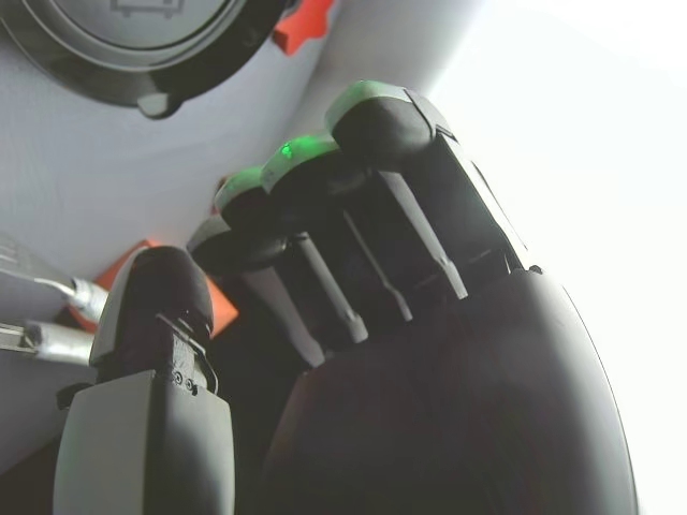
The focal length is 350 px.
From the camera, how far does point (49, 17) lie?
0.502ft

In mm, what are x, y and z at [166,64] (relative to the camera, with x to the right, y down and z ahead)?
(-124, -129, 216)

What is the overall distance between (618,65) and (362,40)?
0.698 feet

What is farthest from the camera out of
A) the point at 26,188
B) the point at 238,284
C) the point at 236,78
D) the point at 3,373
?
the point at 238,284

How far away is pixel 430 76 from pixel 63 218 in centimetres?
32.4

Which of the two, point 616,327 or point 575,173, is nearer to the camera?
point 575,173

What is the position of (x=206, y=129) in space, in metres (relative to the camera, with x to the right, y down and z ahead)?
(-0.138, -0.124, 0.303)

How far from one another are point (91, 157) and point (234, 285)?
1.454 feet

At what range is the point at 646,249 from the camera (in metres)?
0.343

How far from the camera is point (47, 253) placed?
10.93 inches

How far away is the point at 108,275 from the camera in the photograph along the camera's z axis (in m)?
0.356

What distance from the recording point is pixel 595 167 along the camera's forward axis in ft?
1.054

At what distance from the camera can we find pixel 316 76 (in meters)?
0.357

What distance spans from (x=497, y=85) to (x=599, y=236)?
7.18 inches

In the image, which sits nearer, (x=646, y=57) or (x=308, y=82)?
(x=646, y=57)

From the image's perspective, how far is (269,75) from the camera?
307mm

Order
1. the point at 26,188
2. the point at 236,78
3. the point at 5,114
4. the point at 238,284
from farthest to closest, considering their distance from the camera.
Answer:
the point at 238,284, the point at 236,78, the point at 26,188, the point at 5,114

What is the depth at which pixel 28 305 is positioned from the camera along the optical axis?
0.309 meters

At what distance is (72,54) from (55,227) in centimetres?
14.8

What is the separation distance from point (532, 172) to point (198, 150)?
1.038 ft

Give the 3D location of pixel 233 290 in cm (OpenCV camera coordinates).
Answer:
(-25.0, 3.0, 66.0)

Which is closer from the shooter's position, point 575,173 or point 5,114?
point 5,114

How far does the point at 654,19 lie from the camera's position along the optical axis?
9.71 inches
